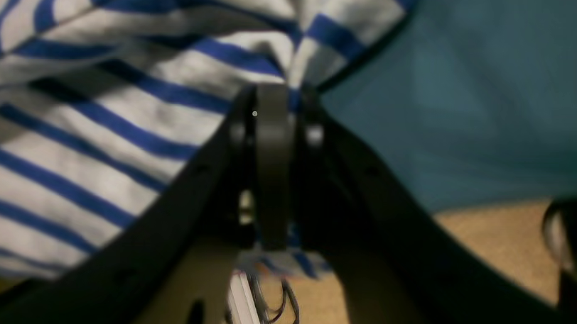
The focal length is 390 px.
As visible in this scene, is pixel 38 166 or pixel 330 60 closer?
pixel 330 60

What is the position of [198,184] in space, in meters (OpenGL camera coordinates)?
(-0.018, -0.004, -0.078)

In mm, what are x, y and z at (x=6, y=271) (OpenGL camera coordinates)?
(-102, -39, -142)

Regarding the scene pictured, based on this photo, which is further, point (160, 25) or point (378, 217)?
point (160, 25)

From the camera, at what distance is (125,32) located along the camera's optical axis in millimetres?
112

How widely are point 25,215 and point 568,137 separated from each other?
6.57 inches

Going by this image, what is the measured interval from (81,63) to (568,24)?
13.7 cm

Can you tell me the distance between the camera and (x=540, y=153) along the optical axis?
0.103 meters

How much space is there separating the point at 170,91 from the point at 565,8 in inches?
4.27

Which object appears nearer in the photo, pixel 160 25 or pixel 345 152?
pixel 345 152

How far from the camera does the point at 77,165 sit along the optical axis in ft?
0.424

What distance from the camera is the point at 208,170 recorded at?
0.270 ft

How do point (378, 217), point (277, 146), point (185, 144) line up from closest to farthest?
point (378, 217) → point (277, 146) → point (185, 144)

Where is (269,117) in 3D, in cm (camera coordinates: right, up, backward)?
(-0.5, 1.1, -9.4)

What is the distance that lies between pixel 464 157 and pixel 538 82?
0.027 m

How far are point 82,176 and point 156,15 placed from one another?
0.194 ft

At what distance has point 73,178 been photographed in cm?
12.9

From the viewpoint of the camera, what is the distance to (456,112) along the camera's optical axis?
0.345 ft

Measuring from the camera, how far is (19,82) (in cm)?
12.1

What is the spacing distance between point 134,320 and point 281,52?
0.078 metres

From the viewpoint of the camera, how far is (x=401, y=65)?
0.105 m

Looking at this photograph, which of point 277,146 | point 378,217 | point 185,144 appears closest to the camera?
point 378,217

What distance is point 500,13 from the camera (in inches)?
3.86
